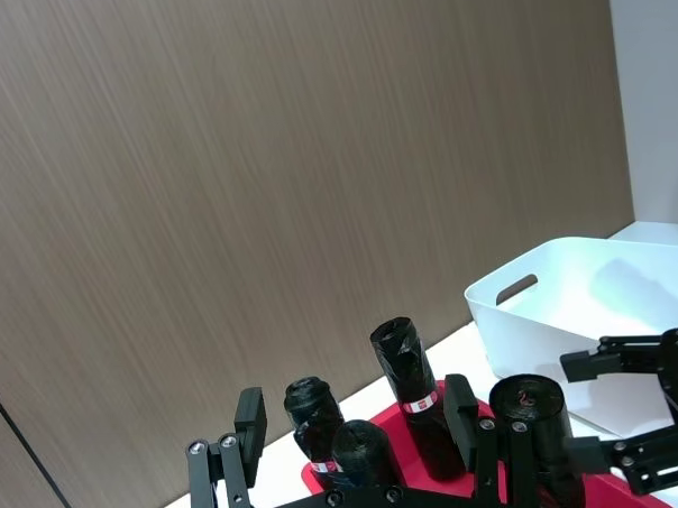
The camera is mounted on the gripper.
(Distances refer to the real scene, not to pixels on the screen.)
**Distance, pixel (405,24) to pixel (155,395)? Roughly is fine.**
56 cm

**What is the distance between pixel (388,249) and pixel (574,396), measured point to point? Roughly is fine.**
28 cm

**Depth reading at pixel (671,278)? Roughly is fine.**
50 cm

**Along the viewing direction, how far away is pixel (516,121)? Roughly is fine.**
68 cm

